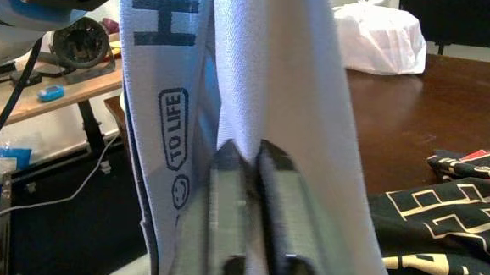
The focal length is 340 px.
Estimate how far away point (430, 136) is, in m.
0.49
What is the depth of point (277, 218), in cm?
6.9
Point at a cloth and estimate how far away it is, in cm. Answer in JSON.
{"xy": [231, 52], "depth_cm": 9.3}
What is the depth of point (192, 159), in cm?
11.7
